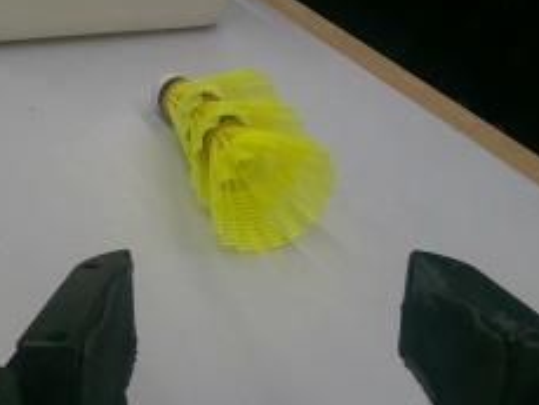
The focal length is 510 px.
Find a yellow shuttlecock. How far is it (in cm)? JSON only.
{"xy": [262, 168], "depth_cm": 26.4}
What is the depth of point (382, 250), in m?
0.285
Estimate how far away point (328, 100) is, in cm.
39.7
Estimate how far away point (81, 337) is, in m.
0.070
